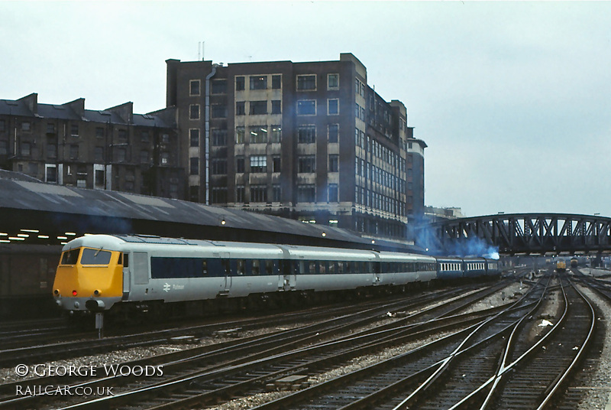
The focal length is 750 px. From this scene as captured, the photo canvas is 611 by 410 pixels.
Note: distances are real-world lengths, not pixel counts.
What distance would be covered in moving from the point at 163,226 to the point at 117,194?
3148 millimetres

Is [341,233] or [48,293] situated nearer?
[48,293]

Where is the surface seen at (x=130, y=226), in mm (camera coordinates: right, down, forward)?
(-7343, 912, 31297)

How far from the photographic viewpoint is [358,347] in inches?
767

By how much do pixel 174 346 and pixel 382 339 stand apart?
6031mm

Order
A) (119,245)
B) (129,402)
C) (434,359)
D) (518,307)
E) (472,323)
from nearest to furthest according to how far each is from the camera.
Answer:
(129,402) → (434,359) → (119,245) → (472,323) → (518,307)

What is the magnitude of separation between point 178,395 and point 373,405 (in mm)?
3336

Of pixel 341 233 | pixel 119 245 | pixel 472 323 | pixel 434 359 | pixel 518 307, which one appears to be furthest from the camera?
pixel 341 233

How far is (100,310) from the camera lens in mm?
22906

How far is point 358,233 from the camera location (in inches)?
3091

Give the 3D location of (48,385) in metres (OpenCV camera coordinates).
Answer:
(-4.61, 3.24, 13.41)

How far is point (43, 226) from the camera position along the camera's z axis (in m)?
26.9

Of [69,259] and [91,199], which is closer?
[69,259]

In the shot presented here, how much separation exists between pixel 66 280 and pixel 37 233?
24.7 ft

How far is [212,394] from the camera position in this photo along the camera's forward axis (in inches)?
497

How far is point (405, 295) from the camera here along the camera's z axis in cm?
5381

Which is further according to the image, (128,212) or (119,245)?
(128,212)

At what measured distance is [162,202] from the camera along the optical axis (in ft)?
122

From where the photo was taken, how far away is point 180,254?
26.5 m

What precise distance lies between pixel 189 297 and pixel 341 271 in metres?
15.5

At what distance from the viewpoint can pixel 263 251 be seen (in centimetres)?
3272

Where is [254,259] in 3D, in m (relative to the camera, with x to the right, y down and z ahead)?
(-2.16, 2.32, 31.72)

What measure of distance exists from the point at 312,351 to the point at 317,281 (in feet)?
64.5
